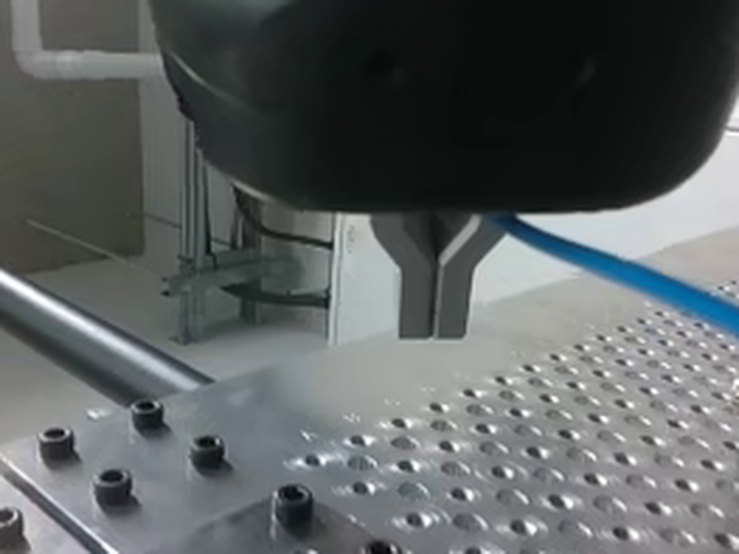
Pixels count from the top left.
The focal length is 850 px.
Taking depth into account, the spot at x=616, y=546 and the spot at x=265, y=217 are 2.04 m apart.
As far as I can tell, the spot at x=88, y=552 is 0.20 m from the camera.
The spot at x=630, y=220 appears at a camera distance of 1.34 m.
Of the spot at x=363, y=527 and the spot at x=355, y=243, nearest the camera position is the spot at x=363, y=527.
The spot at x=46, y=243 is at a depth of 2.56 m.
